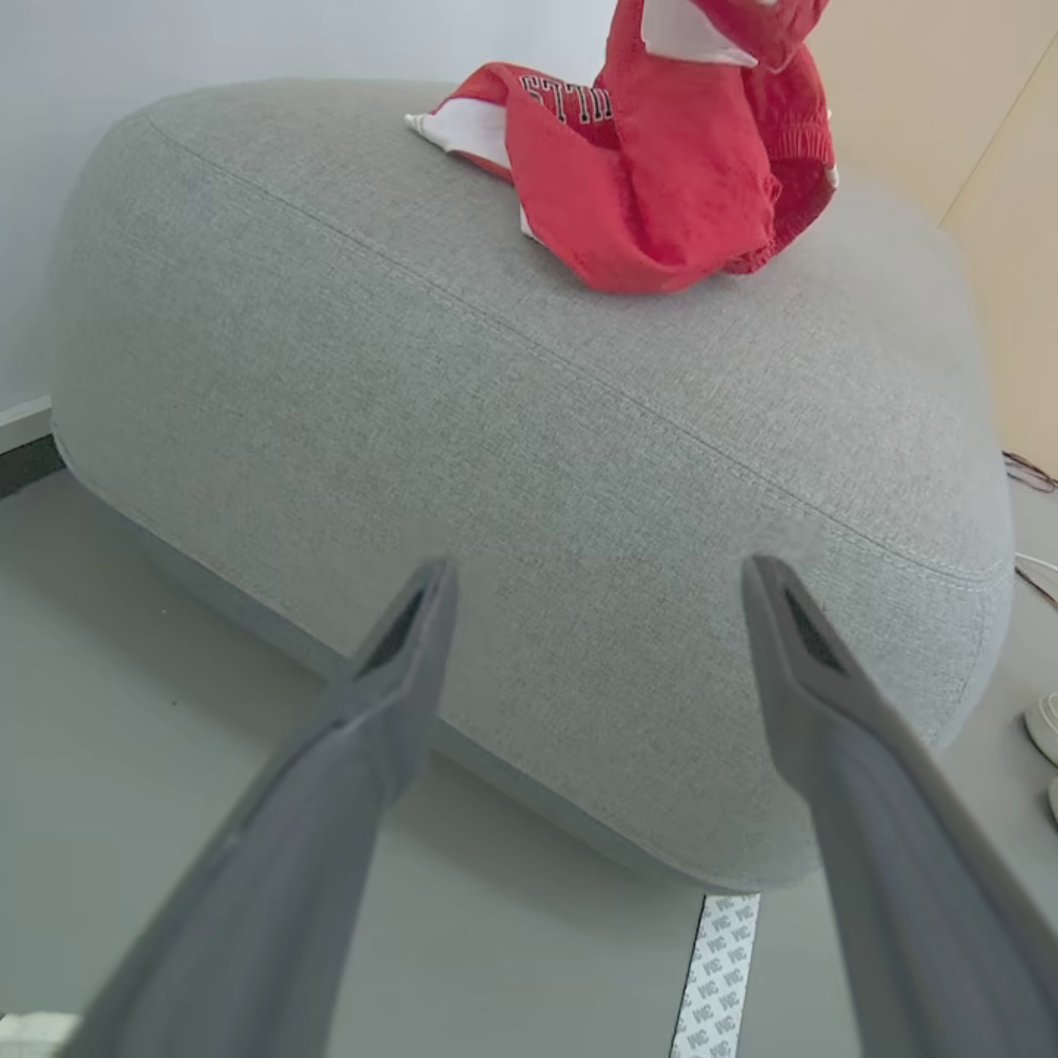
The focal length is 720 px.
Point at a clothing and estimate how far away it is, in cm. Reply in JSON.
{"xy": [669, 159], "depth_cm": 33.6}
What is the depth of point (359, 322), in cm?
33.6
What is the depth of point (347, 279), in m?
0.337
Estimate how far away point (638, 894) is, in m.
0.488
